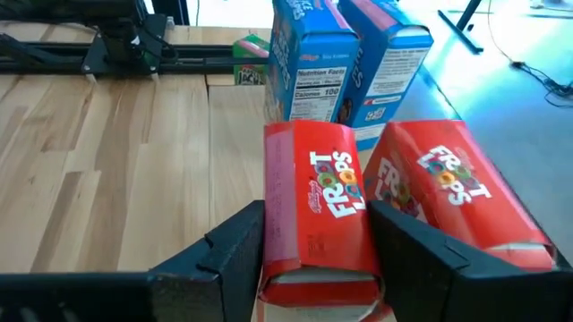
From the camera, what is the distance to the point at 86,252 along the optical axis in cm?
33.6

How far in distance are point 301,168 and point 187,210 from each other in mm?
326

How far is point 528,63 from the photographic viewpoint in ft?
8.335

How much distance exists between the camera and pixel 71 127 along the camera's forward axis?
1.468 ft

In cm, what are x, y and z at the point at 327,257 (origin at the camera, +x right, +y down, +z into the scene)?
(1.0, 2.8, 8.5)

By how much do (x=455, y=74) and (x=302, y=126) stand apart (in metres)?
2.631

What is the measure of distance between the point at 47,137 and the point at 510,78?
298.2cm

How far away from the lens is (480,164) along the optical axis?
4.74 inches

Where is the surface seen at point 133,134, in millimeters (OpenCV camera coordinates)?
(-249, -42, 455)

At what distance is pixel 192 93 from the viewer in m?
0.531

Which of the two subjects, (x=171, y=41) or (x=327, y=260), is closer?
(x=327, y=260)

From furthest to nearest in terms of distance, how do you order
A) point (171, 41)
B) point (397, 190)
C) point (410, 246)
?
point (171, 41) → point (397, 190) → point (410, 246)

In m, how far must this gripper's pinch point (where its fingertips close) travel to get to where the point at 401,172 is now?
0.047

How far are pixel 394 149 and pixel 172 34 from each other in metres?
0.654

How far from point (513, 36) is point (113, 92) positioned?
3618 mm

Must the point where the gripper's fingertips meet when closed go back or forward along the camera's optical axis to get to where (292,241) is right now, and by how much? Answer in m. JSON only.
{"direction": "back", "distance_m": 0.022}

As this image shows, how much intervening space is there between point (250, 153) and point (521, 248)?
0.210 meters

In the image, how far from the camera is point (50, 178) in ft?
1.278

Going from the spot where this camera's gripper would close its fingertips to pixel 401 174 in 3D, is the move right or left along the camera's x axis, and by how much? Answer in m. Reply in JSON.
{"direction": "right", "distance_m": 0.039}

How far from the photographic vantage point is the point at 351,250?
8.7 cm

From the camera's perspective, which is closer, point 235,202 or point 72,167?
point 235,202

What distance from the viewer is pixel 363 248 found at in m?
0.089

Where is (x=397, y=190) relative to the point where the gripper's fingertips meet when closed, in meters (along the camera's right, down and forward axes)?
(0.039, -0.005, 0.027)

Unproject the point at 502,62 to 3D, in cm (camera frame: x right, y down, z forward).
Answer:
(185.2, -87.3, 252.1)

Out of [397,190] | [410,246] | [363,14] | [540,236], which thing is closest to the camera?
[410,246]

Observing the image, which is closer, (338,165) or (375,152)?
(338,165)

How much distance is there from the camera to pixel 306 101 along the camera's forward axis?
0.697 ft
